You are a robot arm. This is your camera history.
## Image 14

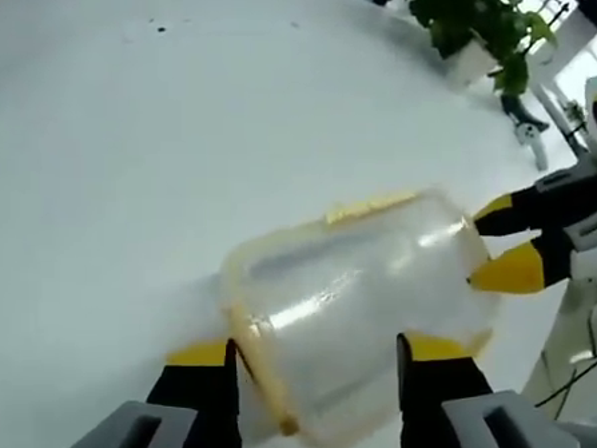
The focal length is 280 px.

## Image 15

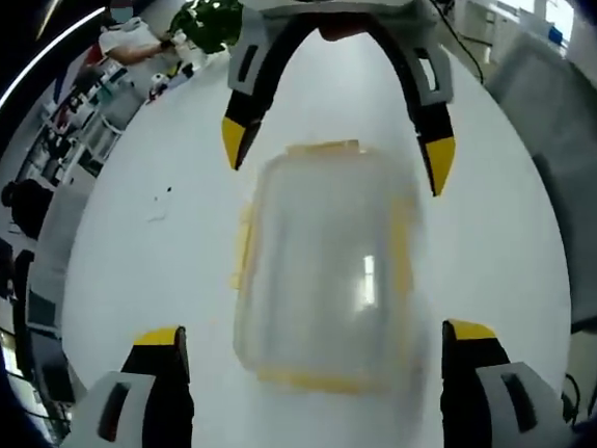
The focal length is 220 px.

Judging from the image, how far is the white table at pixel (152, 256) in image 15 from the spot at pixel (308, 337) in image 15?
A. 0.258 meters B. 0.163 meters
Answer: A.
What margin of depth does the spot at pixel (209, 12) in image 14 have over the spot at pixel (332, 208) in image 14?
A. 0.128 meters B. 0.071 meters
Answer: B.
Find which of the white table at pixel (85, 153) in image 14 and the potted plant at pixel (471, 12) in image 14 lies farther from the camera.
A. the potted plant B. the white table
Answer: A.
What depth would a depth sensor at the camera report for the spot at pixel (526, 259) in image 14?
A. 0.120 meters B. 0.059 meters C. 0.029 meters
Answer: A.
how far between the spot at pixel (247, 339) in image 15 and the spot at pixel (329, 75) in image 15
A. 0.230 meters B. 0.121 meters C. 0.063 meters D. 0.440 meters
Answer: D.
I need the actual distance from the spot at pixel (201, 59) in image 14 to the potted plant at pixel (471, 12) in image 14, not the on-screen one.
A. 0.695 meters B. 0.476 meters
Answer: B.
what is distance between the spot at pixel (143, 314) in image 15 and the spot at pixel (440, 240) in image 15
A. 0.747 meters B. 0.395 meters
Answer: B.
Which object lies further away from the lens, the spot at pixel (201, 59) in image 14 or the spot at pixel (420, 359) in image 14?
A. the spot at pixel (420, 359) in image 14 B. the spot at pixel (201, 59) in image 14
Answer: B.
